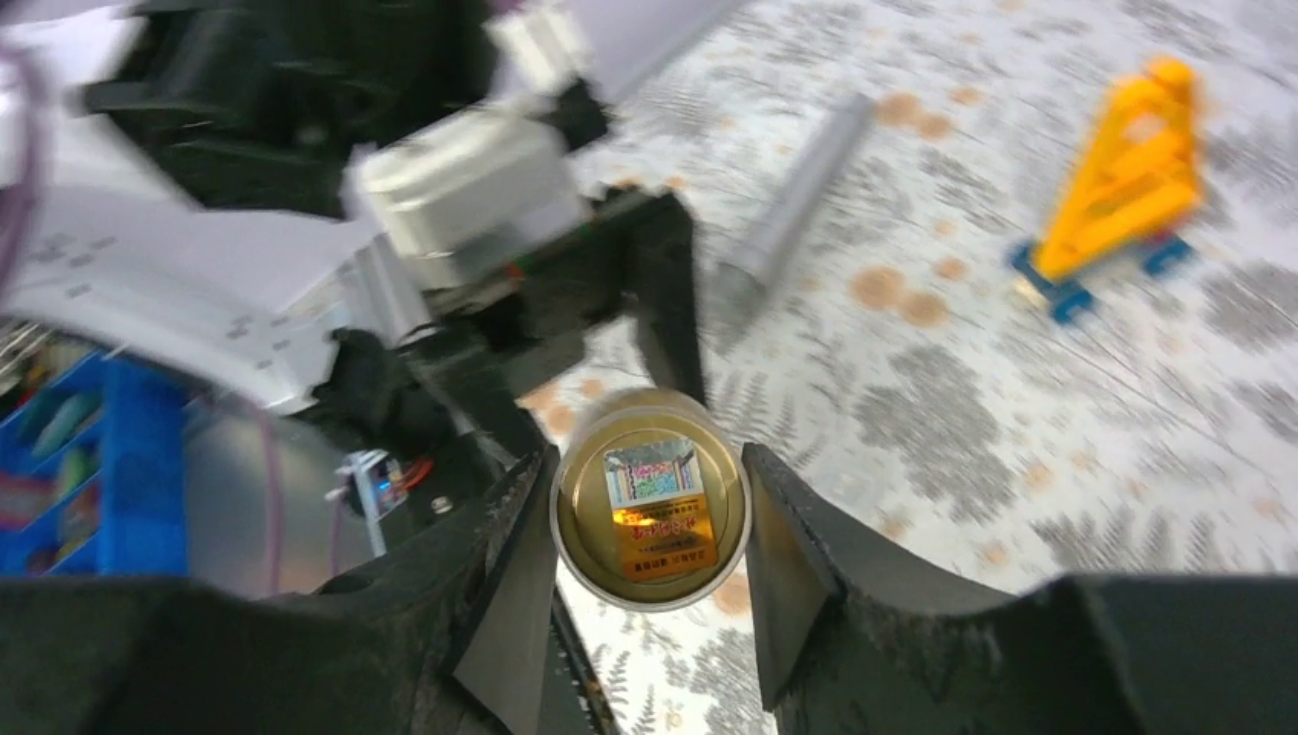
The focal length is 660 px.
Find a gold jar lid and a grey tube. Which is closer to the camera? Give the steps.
Gold jar lid: pixel (651, 519), depth ≈ 12.6 cm
Grey tube: pixel (750, 267), depth ≈ 51.6 cm
Compare the depths: 12.6 < 51.6
Closer: gold jar lid
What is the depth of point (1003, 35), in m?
0.57
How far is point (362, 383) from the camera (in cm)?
51.8
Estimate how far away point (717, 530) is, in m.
0.13
